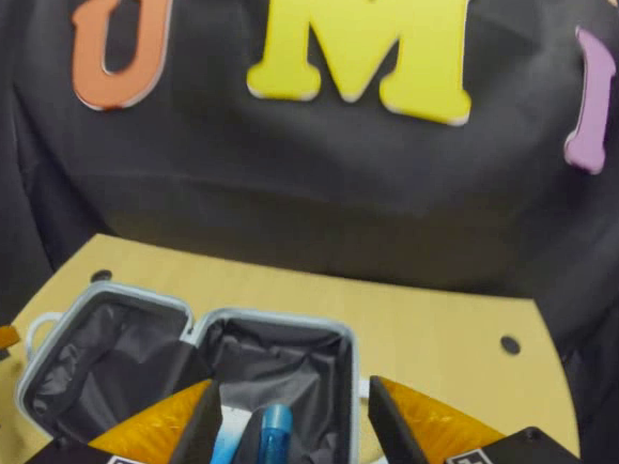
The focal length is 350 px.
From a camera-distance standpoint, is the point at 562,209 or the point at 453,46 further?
the point at 562,209

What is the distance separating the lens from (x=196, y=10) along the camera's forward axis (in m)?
0.462

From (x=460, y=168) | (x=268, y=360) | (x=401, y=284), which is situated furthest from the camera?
(x=401, y=284)

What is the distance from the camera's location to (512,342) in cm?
53.1

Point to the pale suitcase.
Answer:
[189,327]

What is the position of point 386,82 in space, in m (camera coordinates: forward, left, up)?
(0.510, -0.125, 0.273)

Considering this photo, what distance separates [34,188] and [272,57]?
23.28 inches

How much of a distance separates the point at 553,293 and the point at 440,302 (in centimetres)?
35.2

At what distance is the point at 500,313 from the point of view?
1.965 ft

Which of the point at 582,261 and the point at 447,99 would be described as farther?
the point at 582,261

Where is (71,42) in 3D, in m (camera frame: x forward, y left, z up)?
(0.439, 0.419, 0.416)

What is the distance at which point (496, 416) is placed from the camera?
1.302 ft

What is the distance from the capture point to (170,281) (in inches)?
24.08

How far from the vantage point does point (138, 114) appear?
1.774ft

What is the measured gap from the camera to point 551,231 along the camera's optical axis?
607 millimetres

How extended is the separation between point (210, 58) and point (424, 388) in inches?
26.97

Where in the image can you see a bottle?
(275, 449)

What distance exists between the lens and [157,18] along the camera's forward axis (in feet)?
1.490

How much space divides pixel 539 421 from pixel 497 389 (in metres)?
0.102
